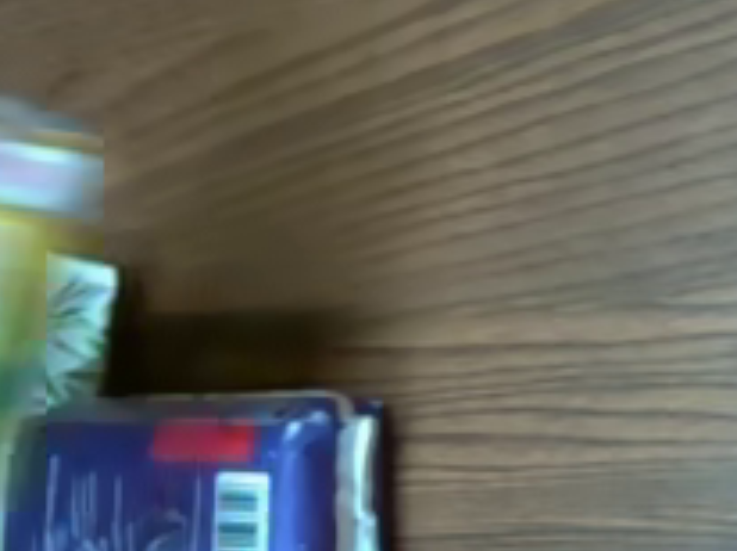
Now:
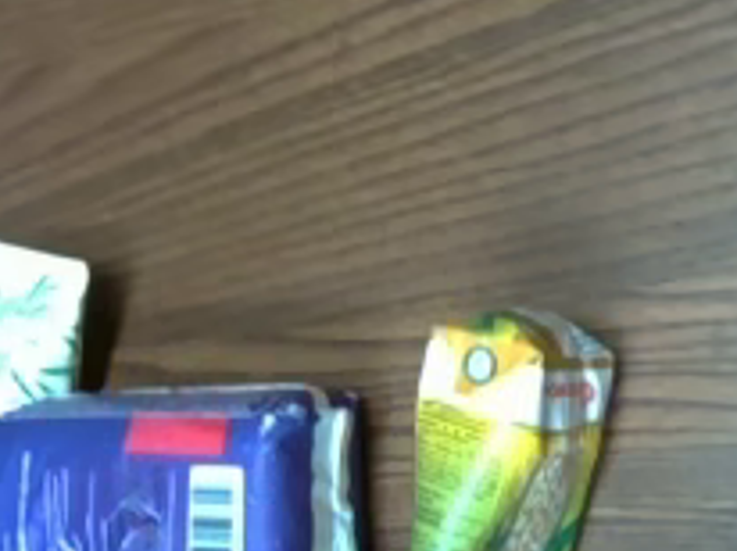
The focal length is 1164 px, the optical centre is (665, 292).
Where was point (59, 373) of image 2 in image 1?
[85, 378]
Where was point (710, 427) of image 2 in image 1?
[732, 439]
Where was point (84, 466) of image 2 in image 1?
[110, 471]
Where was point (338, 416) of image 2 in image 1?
[362, 424]
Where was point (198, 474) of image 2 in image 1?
[224, 479]
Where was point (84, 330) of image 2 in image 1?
[112, 335]
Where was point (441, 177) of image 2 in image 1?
[467, 186]
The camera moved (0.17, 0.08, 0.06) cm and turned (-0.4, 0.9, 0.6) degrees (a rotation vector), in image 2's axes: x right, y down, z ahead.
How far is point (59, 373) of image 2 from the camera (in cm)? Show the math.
Match in image 1: (85, 378)
Lens distortion: small
Corrected for the turn = (85, 378) rotated by (0.4, -0.9, -0.6) degrees = (63, 377)
Disparity in x = 63 - 59 = 4 px, too small to triangulate
Estimated depth ≈ 43.1 cm
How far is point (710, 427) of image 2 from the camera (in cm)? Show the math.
Match in image 1: (732, 439)
Lens distortion: small
Corrected for the turn = (732, 439) rotated by (0.4, -0.9, -0.6) degrees = (715, 430)
Disparity in x = 715 - 710 = 5 px, too small to triangulate
Estimated depth ≈ 37.4 cm
